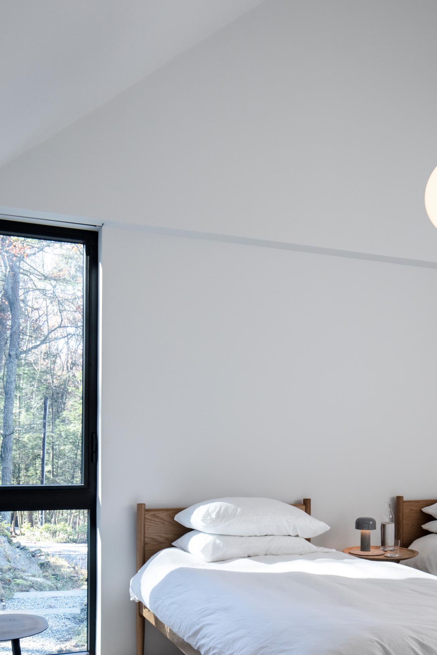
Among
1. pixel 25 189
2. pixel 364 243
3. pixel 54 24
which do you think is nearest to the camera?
pixel 54 24

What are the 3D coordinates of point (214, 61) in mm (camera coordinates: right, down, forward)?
(-21, -1402, 3786)

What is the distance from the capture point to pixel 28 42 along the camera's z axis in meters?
2.30

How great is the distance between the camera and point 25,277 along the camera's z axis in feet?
12.0

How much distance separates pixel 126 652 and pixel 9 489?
0.98 meters

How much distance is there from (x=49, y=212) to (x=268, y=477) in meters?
1.77

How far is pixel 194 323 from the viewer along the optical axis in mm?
3749

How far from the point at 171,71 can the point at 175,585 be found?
2492mm

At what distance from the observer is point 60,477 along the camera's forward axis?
11.9ft

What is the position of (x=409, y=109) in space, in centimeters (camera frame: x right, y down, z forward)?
(115, -132, 427)

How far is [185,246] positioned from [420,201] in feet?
4.95

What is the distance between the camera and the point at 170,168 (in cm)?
366

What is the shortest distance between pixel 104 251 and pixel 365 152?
5.41 ft

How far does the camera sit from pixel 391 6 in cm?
422

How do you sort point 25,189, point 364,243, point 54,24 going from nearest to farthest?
1. point 54,24
2. point 25,189
3. point 364,243

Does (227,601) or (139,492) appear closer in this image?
(227,601)

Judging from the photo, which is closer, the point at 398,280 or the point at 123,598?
the point at 123,598

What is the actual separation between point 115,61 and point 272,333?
63.5 inches

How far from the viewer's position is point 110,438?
11.6 feet

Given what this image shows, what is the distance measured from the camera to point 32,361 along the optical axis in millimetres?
3636

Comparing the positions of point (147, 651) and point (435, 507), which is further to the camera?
point (435, 507)

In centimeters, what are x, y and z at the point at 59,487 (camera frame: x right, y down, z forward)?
(-79, 79, 357)

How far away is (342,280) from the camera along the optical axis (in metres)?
4.12
